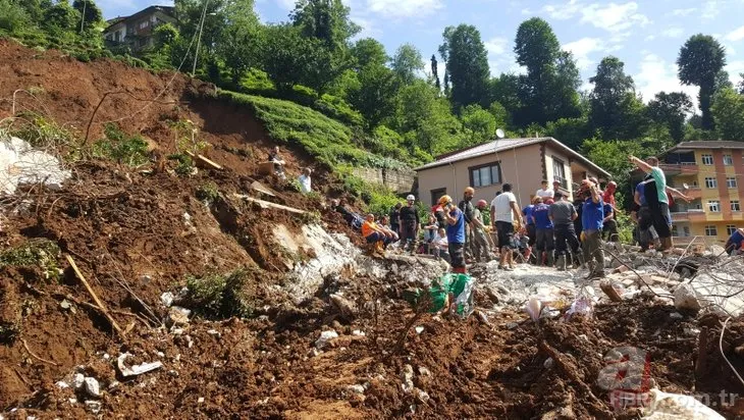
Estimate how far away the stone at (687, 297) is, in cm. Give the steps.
Edges: (685, 282), (685, 311)
True size ~ 27.6 cm
Size in the image = 311 - 282 = 29 px
Focal length ~ 510 px
Depth = focal length * true size / size in the image = 510 * 27.6 / 29 = 485.4 cm
